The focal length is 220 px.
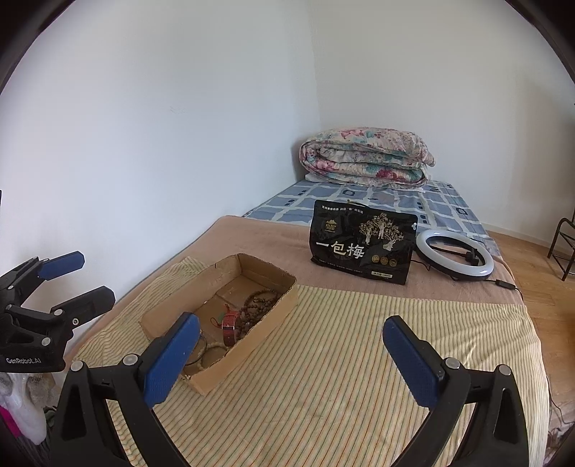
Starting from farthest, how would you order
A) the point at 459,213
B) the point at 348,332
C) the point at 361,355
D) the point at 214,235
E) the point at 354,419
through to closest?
1. the point at 459,213
2. the point at 214,235
3. the point at 348,332
4. the point at 361,355
5. the point at 354,419

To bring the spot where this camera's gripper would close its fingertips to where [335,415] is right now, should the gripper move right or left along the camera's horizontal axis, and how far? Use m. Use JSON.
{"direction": "right", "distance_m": 0.060}

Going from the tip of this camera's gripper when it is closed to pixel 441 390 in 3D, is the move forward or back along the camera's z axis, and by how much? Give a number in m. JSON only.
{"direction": "back", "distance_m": 0.077}

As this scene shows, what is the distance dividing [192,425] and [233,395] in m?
0.083

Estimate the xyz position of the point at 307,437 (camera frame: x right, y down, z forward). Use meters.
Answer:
(0.023, 0.238, 0.206)

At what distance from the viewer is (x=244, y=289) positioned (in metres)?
0.458

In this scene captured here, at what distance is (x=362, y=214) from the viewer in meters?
0.449

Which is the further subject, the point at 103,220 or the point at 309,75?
the point at 309,75

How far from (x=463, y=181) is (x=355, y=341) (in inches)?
63.10

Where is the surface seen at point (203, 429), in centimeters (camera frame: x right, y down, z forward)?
(-11.9, 24.8, 21.3)

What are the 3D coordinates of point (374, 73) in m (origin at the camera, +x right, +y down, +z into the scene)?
(0.605, -1.249, 1.110)

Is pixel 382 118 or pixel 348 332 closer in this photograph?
pixel 348 332

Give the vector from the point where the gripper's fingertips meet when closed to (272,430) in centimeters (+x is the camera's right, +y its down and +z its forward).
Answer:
(-2.3, 19.9, 8.7)

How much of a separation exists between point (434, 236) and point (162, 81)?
0.930 meters

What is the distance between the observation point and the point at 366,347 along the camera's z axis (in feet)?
1.043

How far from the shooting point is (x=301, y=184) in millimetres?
1242

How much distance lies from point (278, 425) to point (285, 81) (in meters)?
1.378

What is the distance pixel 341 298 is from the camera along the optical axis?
422 millimetres

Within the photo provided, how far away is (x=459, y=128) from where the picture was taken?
103.3 centimetres

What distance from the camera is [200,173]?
25.84 inches

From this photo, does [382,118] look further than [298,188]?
Yes

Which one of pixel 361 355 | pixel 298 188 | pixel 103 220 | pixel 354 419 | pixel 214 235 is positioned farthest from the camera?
pixel 298 188

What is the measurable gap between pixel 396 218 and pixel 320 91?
1.461 metres

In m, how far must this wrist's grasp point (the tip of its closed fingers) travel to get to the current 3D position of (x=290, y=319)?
0.277

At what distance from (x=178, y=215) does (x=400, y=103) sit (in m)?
1.547

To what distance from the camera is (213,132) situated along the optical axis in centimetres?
65.7

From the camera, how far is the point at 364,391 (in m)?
0.253
